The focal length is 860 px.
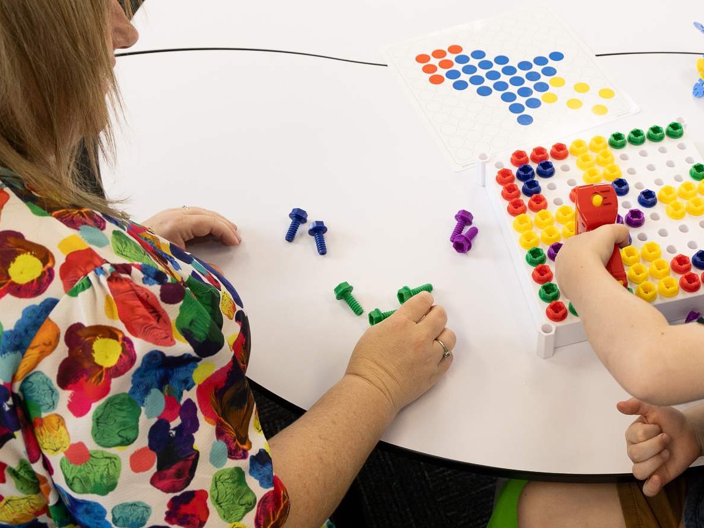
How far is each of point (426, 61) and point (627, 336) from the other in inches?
24.8

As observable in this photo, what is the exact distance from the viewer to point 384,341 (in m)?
0.93

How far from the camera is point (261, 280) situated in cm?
107

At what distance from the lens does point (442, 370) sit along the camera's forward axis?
953 millimetres

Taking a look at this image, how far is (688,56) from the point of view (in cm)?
127

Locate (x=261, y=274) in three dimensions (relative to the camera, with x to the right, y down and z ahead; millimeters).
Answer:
(-112, 13, 1072)

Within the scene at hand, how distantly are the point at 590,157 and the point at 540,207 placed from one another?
12 cm

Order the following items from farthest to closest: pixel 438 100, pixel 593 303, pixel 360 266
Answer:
pixel 438 100
pixel 360 266
pixel 593 303

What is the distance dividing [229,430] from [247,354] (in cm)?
17

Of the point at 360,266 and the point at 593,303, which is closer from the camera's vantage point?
the point at 593,303

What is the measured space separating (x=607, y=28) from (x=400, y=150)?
0.42 metres

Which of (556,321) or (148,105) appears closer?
(556,321)

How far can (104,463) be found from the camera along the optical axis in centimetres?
70

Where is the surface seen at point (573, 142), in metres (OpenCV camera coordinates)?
(0.29, -0.16, 1.12)

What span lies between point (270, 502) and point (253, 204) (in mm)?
470

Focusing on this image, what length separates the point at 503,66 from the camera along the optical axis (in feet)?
4.23

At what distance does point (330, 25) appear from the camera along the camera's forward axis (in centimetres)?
139

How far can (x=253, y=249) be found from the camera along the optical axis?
1100 millimetres

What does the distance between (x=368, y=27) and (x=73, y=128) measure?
2.21 feet

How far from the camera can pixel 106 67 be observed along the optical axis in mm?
833

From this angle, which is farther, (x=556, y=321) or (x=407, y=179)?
(x=407, y=179)

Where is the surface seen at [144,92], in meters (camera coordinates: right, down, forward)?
(-0.31, -0.26, 1.32)

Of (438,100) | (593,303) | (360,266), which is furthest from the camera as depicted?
(438,100)
